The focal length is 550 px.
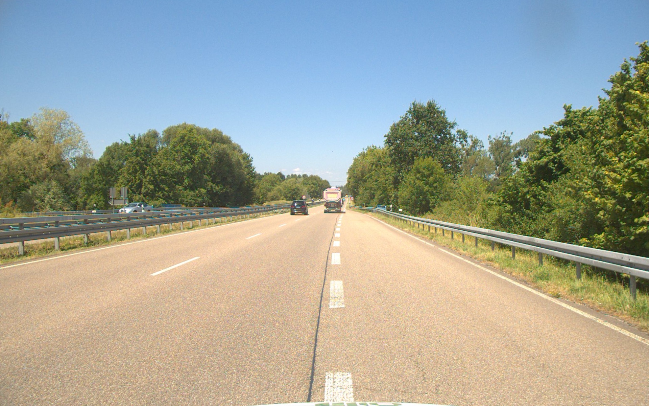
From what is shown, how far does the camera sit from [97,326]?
264 inches

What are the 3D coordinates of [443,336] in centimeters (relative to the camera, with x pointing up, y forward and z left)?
(-154, 644, -135)

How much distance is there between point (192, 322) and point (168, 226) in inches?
993

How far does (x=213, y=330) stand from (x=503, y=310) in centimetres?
417

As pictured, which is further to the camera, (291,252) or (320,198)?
(320,198)

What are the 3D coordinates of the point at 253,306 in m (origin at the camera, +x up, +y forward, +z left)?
(-1.50, 8.07, 1.14)

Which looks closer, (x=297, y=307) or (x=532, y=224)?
(x=297, y=307)

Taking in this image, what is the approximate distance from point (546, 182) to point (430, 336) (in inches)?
509

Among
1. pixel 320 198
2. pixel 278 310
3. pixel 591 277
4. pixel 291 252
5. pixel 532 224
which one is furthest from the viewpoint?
pixel 320 198

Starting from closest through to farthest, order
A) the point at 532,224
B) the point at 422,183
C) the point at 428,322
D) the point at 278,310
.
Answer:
the point at 428,322 < the point at 278,310 < the point at 532,224 < the point at 422,183

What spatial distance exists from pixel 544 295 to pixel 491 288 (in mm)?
1019

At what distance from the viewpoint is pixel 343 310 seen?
306 inches

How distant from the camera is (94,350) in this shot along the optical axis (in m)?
5.63

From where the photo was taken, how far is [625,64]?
436 inches

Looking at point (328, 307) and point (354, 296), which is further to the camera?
point (354, 296)

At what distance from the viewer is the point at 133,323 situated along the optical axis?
22.6ft

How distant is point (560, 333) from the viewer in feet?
21.7

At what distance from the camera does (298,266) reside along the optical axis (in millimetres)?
13112

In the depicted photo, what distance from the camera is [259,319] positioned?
7.15 m

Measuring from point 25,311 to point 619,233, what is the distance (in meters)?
11.0

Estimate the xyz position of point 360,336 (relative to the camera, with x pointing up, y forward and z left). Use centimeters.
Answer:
(-152, 635, -35)

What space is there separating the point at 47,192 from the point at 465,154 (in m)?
43.6

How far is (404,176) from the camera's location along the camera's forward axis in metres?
59.7
